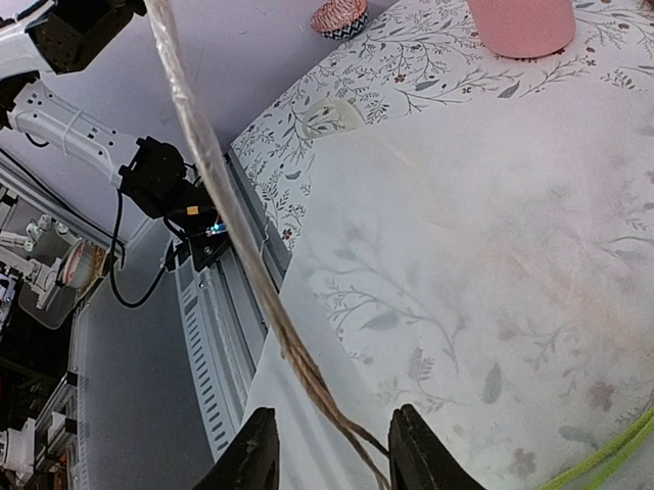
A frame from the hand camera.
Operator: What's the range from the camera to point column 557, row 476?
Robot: Around 14.0 centimetres.
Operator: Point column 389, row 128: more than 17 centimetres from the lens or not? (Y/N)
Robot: Y.
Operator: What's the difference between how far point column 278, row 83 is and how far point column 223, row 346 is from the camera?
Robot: Around 29.3 centimetres.
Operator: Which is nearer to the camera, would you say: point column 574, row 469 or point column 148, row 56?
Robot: Point column 574, row 469.
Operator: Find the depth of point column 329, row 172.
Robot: Around 38.3 centimetres.
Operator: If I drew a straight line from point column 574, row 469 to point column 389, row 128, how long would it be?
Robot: Around 35.0 centimetres.
